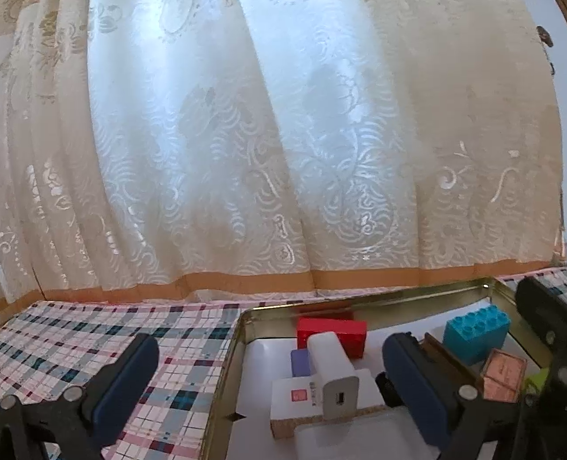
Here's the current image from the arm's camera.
### Is the surface at x=212, y=139 less than 50 centimetres from the camera? Return a boolean.
True

### If you measured from the camera, would the surface at x=235, y=320 or the surface at x=202, y=292 be closer?
The surface at x=235, y=320.

### Is it the case that the surface at x=161, y=66 is closer to the camera than the surface at x=441, y=352? Return a boolean.
False

